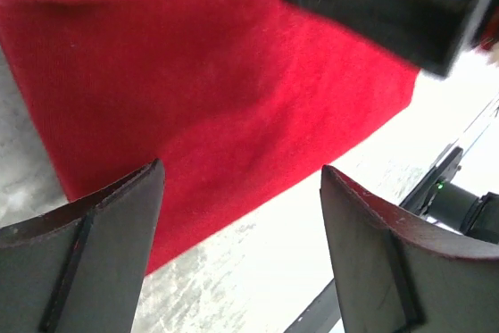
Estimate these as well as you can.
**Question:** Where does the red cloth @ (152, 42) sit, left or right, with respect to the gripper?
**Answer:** Left, judging by the image.

